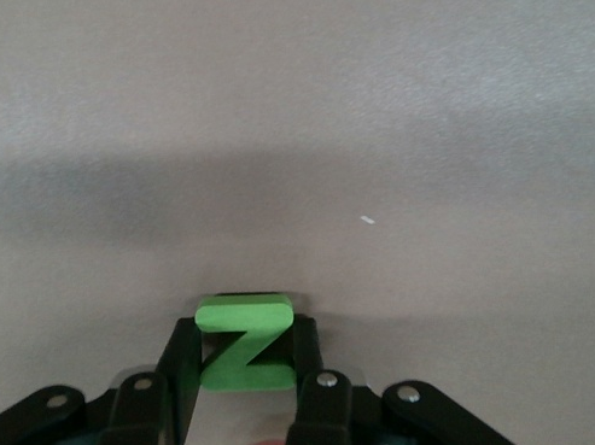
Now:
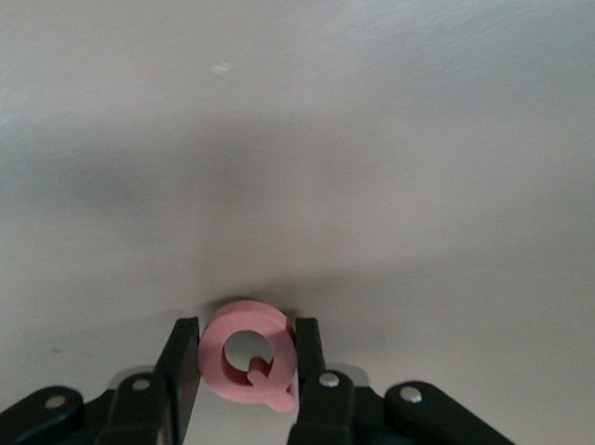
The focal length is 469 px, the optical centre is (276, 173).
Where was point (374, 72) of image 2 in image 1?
[526, 244]
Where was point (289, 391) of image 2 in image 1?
out of view
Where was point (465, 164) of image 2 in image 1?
out of view
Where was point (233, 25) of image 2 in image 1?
[393, 179]
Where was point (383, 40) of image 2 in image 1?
[539, 214]
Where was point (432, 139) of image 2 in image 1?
[575, 318]
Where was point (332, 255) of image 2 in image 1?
hidden
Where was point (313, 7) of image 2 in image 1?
[474, 174]
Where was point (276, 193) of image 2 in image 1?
[408, 347]
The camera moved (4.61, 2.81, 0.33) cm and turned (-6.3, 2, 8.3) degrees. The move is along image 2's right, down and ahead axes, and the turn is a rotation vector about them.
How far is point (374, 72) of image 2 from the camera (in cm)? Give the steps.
Match in image 1: (526, 244)
Lens distortion: small
With the camera's turn undone = (526, 244) rotated by (6.3, -2, -8.3) degrees = (508, 157)
Disparity in x = 508 - 374 = 134 px
Pixels from centre = 508 - 276 = 232 px
Depth = (focal length * move right - pixels from centre * move ahead) / disparity = (469 * 4.61 - 232 * 0.33) / 134 = (2162.09 - 76.56) / 134 = 2085.53 / 134 = 15.6 cm
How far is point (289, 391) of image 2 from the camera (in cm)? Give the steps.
Match in image 1: out of view, so can't triangulate
Depth by eye: about 15.3 cm
